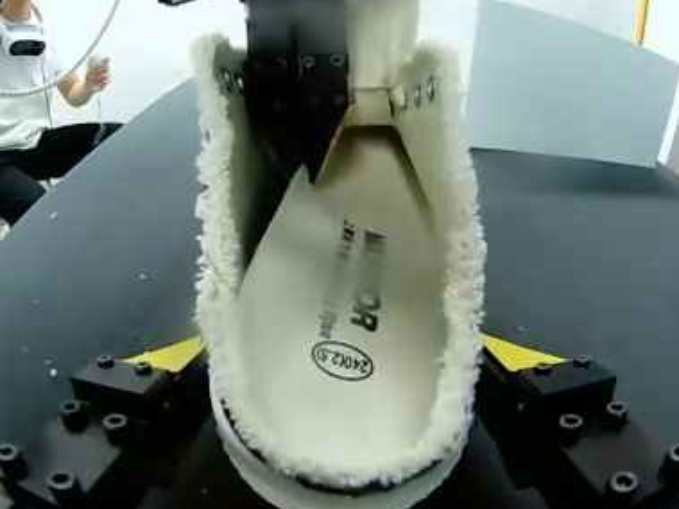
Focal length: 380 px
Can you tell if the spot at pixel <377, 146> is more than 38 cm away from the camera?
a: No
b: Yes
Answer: a
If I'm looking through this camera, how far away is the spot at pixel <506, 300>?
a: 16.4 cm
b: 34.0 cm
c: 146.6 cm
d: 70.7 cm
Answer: a
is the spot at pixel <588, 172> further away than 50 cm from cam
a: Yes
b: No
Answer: b
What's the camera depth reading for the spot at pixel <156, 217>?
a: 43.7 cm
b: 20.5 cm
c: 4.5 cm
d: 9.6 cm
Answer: b
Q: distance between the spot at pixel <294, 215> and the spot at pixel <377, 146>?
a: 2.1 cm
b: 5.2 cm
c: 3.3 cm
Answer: b
